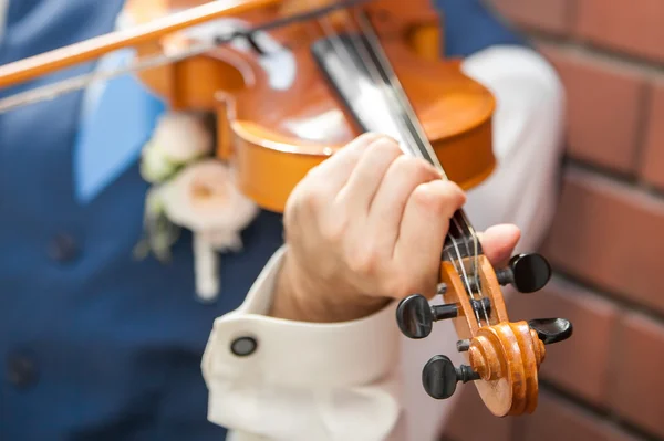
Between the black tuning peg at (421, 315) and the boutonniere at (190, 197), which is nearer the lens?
The black tuning peg
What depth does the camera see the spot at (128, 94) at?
100.8 cm
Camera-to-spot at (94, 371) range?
100.5 cm
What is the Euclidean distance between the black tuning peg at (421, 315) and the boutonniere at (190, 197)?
31.4 cm
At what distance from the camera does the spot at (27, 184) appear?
103.7 cm
